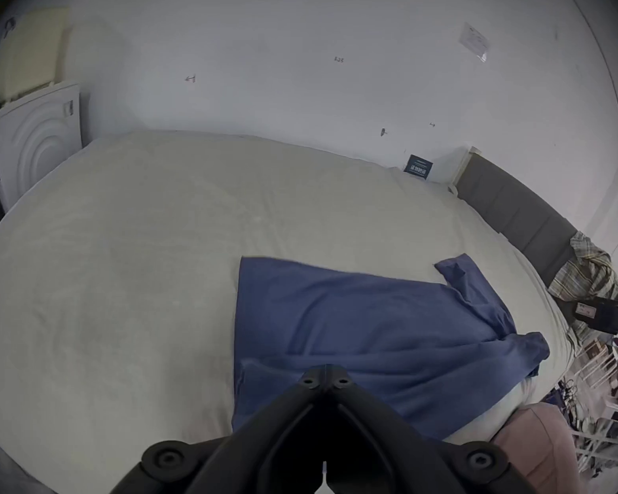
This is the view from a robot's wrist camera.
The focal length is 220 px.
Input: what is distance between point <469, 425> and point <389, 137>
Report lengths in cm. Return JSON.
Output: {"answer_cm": 124}
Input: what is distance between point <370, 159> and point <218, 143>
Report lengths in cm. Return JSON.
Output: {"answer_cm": 78}
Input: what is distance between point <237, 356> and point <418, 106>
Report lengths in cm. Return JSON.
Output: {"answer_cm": 132}
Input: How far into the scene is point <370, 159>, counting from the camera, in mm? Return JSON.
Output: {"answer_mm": 1150}
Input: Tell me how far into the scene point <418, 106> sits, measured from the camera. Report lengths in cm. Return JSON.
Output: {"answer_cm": 96}
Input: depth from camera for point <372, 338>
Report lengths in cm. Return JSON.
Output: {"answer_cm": 30}
